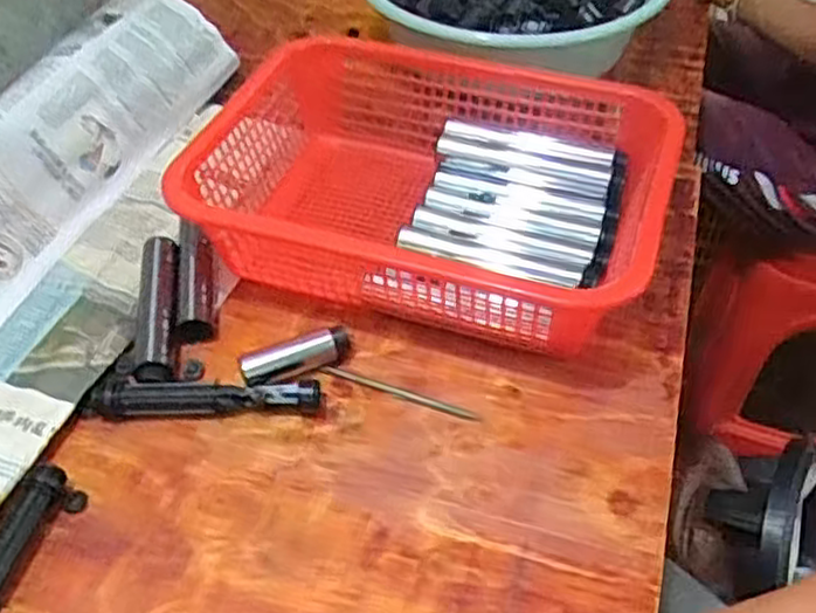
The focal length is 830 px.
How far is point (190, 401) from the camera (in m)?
0.535
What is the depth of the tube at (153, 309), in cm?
59.5
